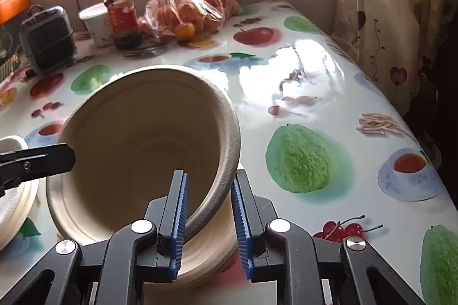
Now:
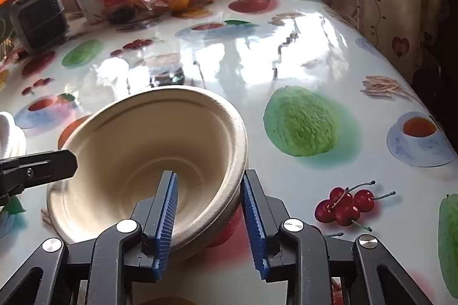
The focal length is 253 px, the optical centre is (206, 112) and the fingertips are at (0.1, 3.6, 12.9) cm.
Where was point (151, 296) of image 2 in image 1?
out of view
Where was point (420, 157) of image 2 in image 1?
[409, 191]
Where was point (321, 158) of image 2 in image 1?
[317, 194]
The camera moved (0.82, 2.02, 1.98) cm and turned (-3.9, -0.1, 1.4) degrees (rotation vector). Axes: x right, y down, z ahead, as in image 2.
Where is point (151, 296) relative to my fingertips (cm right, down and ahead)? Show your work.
Match in image 1: out of view, so can't triangulate
Estimated depth: about 12.9 cm
Right of the camera: about -3.6 cm
Down from the camera: about 11.9 cm
From the fingertips = (right, down, depth) - fingertips = (-3.6, 11.9, 12.9) - (0.1, 3.6, 12.9) = (-3.7, 8.3, 0.0) cm
Between the fingers? no
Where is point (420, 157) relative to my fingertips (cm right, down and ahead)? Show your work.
Match in image 1: (409, 191)
Lens distortion: large, but it mostly cancels out here
Corrected for the turn = (409, 191) rotated by (3.9, 0.1, -1.4) degrees = (408, 168)
Disparity in x = 408 - 420 = -12 px
Pixels from centre = 408 - 206 = 202 px
Depth = (focal length * move right - pixels from centre * move ahead) / disparity = (253 * 0.82 - 202 * 1.98) / (-12) = (207.46 - 399.96) / (-12) = -192.5 / (-12) = 16.0 cm
Right of the camera: about 18.9 cm
Down from the camera: about 4.0 cm
From the fingertips = (right, down, depth) - fingertips = (18.9, 4.0, 16.0) - (0.1, 3.6, 12.9) = (18.8, 0.4, 3.1) cm
Between the fingers? no
